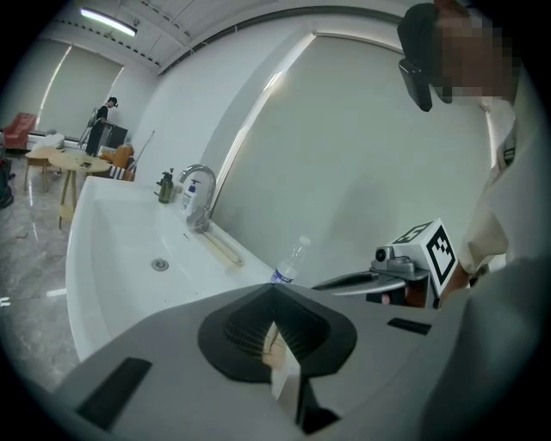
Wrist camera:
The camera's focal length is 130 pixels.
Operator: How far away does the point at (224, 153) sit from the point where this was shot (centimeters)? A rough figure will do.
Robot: about 71 centimeters
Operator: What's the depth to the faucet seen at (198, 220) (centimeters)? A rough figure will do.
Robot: about 44 centimeters
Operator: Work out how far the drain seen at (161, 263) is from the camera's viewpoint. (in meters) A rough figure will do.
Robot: about 0.40 meters
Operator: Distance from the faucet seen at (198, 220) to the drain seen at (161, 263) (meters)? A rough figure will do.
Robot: about 0.24 meters
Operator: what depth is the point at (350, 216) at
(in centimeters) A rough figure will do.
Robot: about 53 centimeters
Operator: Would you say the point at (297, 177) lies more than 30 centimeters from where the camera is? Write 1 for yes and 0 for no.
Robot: 1
